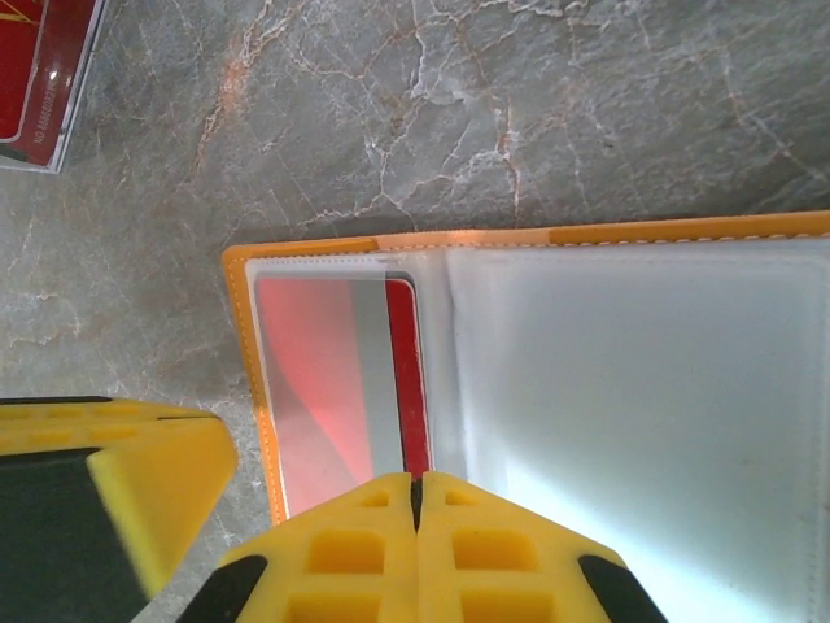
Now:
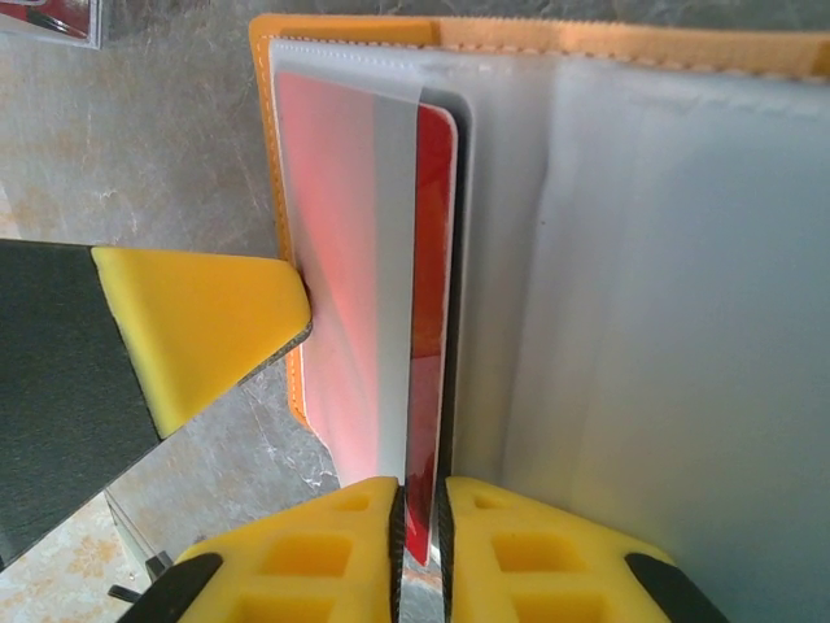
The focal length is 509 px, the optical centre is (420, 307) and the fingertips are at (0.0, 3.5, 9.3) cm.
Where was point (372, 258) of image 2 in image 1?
[358, 381]
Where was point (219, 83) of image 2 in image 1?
[200, 226]
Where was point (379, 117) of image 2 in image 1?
[355, 291]
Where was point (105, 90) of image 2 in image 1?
[58, 207]
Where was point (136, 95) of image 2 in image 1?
[100, 218]
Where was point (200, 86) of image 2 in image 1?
[178, 224]
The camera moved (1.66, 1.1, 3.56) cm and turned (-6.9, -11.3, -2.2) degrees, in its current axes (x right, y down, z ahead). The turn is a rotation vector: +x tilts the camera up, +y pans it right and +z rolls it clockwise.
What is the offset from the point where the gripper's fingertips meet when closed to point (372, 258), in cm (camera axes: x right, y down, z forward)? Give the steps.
In image 1: (358, 381)
Lens distortion: small
Corrected for the turn = (358, 381) rotated by (6.9, 11.3, 2.2) degrees = (457, 318)
Parallax in x = 457 - 372 = 85 px
Pixels from centre = 457 - 420 = 37 px
Depth = (focal length * move right - pixels from centre * move ahead) / parallax = (509 * 1.66 - 37 * 3.56) / 85 = (844.94 - 131.72) / 85 = 713.22 / 85 = 8.4 cm
Right of the camera = (x - centre x) * depth / focal length = (372 - 420) * 8.4 / 509 = -0.8 cm
Down from the camera = (y - centre y) * depth / focal length = (258 - 307) * 8.4 / 509 = -0.8 cm
Offset = (right, down, depth) - fingertips = (-0.8, -0.8, 8.4) - (0.0, 3.5, 9.3) = (-0.8, -4.3, -0.9) cm
Between the fingers? no
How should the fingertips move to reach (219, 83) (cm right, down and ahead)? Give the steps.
In image 1: (200, 226)
Lens distortion: small
Corrected for the turn = (200, 226) rotated by (6.9, 11.3, 2.2) degrees = (311, 162)
Parallax in x = 311 - 219 = 92 px
Pixels from centre = 311 - 420 = -109 px
Depth = (focal length * move right - pixels from centre * move ahead) / parallax = (509 * 1.66 - (-109) * 3.56) / 92 = (844.94 - (-388.04)) / 92 = 1232.98 / 92 = 13.4 cm
Right of the camera = (x - centre x) * depth / focal length = (219 - 420) * 13.4 / 509 = -5.3 cm
Down from the camera = (y - centre y) * depth / focal length = (83 - 307) * 13.4 / 509 = -5.9 cm
Offset = (right, down, depth) - fingertips = (-5.3, -5.9, 13.4) - (0.0, 3.5, 9.3) = (-5.3, -9.4, 4.1) cm
Between the fingers? no
